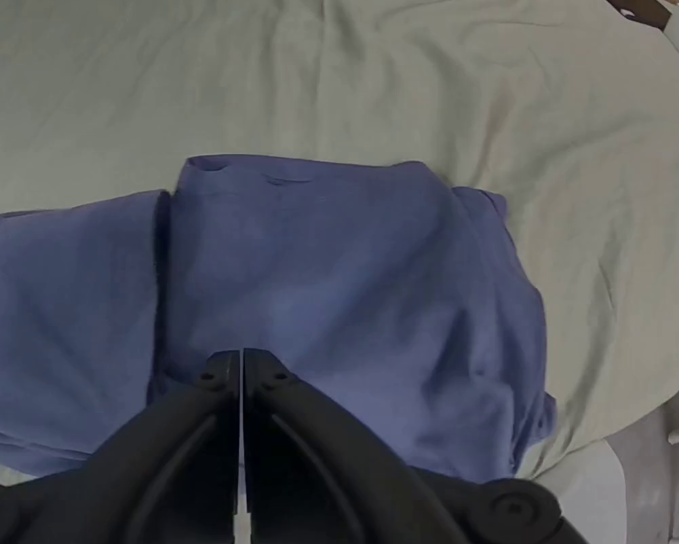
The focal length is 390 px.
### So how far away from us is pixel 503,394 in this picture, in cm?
roughly 16.8 cm

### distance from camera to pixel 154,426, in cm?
roughly 6.7 cm

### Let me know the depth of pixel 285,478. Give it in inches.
roughly 3.2 in

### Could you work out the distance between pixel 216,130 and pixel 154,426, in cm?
roughly 22.4 cm

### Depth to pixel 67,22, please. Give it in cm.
roughly 28.1 cm

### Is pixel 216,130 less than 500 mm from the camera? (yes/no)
yes

